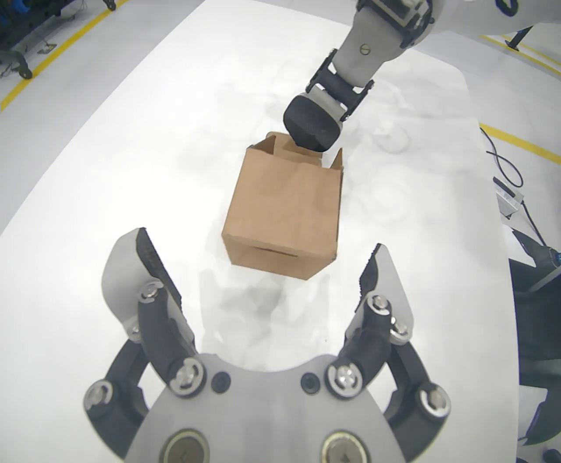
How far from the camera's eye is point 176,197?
240 mm

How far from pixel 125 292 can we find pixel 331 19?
8.193 feet

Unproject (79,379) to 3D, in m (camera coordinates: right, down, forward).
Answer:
(-0.161, 0.123, 0.164)

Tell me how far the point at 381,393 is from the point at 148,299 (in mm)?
222

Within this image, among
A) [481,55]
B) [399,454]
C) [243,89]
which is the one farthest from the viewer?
[481,55]

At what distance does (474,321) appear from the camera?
0.222 metres

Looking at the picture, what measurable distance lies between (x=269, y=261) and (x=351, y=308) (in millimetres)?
103

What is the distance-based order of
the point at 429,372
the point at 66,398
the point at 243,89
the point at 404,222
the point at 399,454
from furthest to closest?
the point at 243,89, the point at 404,222, the point at 429,372, the point at 66,398, the point at 399,454

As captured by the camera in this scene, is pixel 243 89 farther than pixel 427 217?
Yes

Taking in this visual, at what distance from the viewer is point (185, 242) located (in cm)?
22.1

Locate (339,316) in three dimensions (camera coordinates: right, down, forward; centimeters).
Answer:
(7.2, 8.2, 20.8)

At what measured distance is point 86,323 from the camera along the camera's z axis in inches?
7.16

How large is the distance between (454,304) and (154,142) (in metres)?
0.413

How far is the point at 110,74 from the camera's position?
1219 mm

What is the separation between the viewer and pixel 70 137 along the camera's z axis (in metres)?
1.023

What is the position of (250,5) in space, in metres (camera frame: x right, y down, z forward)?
(-0.039, -0.501, 0.423)

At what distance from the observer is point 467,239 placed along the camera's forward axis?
264 mm

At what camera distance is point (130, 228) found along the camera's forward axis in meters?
0.221

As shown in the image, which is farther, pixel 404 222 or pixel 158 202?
pixel 404 222

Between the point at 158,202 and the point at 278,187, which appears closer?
the point at 278,187

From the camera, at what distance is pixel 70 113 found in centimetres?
108.4

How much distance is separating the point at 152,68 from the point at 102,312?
0.363 m

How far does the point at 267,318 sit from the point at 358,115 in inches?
13.05
